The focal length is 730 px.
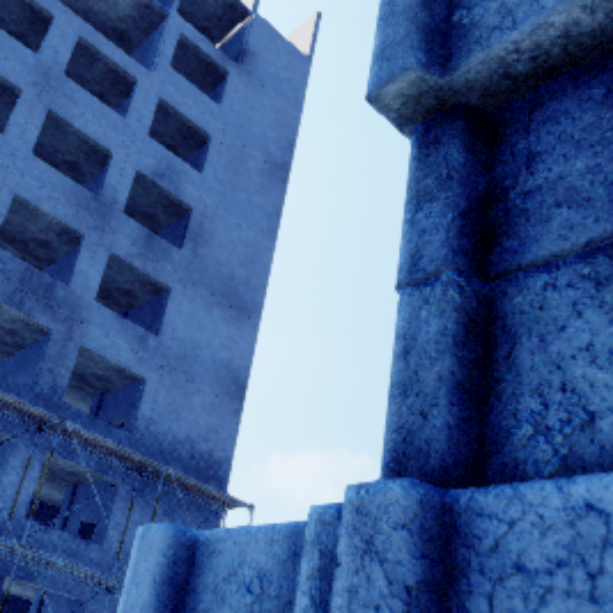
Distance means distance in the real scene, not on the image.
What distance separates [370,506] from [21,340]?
27.2 metres

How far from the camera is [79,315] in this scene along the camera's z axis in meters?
24.7

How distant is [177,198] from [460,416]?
29737mm

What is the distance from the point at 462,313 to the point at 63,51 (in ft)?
98.0

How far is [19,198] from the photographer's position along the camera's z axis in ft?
80.6

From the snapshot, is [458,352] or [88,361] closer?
[458,352]

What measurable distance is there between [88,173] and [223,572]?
30660 millimetres

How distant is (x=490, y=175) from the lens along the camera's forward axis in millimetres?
1366

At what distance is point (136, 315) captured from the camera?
3031 cm

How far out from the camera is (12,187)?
24317 mm

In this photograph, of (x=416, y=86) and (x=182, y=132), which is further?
(x=182, y=132)

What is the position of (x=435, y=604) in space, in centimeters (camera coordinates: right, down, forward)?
(15, 37, 92)

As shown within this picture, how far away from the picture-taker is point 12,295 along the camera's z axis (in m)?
23.1

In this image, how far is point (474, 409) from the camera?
3.68ft

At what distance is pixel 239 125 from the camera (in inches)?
1341

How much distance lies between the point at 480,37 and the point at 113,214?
2708cm

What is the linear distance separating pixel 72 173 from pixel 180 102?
18.2 feet

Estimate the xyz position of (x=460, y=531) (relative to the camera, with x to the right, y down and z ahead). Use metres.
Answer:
(0.19, 0.29, 0.96)

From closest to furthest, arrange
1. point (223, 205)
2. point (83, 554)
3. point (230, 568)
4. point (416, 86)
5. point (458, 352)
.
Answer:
point (458, 352)
point (230, 568)
point (416, 86)
point (83, 554)
point (223, 205)

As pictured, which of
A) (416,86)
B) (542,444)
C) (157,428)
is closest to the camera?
(542,444)

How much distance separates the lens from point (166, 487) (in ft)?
82.0

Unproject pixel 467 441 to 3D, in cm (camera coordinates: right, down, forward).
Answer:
(22, 20, 109)
